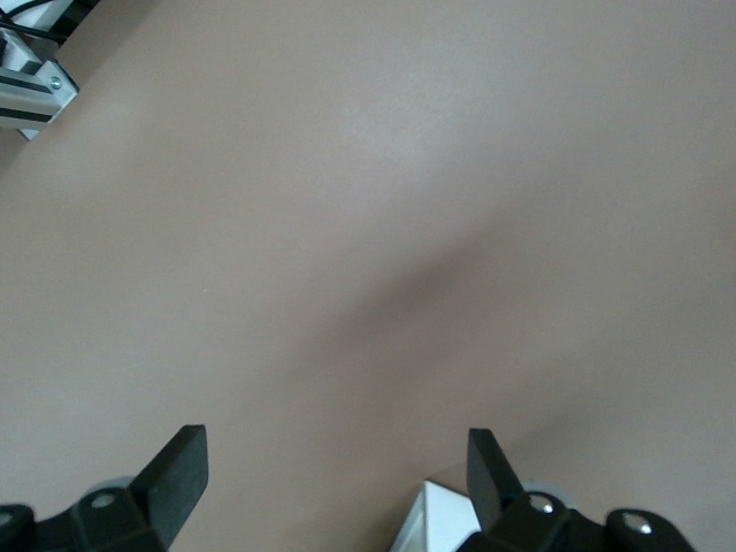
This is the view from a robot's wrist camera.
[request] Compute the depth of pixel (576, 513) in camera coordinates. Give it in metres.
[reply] Approximately 0.11m.
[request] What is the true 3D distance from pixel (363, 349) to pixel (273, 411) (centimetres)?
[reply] Close to 13cm.
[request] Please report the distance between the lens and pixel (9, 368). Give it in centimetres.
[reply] 53cm from the camera.
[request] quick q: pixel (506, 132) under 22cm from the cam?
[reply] No
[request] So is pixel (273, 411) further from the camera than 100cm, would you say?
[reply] No
